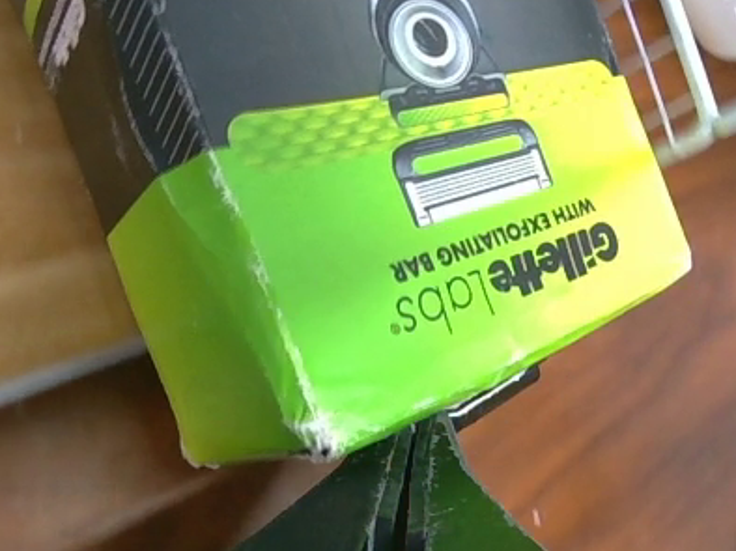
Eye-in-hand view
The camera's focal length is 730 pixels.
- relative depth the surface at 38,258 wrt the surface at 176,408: 0.023 m.
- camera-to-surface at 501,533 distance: 0.084 m.
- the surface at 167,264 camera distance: 0.115 m.
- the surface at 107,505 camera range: 0.148 m.
